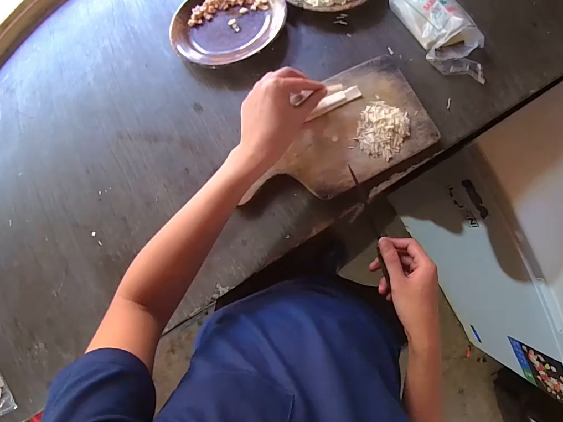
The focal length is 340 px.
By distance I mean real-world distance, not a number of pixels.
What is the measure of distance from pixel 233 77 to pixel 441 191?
603mm

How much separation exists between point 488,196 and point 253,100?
20.31 inches

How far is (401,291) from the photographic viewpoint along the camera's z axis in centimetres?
39.9

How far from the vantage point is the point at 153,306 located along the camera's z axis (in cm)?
36.7

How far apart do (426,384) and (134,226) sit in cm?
48.5

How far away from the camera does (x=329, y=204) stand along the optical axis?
483mm

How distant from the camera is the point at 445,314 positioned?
4.179ft

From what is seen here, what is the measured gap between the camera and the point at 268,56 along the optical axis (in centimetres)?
50.9

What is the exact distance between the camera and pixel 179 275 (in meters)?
0.39

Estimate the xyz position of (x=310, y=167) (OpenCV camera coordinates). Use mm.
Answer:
(40, -61, 479)

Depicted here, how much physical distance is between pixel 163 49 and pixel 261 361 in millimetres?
522

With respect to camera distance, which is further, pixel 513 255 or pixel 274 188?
pixel 513 255

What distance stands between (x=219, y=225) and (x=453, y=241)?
791mm

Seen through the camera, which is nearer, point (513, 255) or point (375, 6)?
point (375, 6)

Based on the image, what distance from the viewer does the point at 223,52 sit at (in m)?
0.50

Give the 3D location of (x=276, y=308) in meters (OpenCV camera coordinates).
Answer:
(-0.008, 0.120, 0.406)

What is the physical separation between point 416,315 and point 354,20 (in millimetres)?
476

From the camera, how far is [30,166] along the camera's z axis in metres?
0.55

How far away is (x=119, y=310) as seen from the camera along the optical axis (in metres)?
0.34

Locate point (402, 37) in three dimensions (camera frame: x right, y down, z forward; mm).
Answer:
(198, -301, 499)
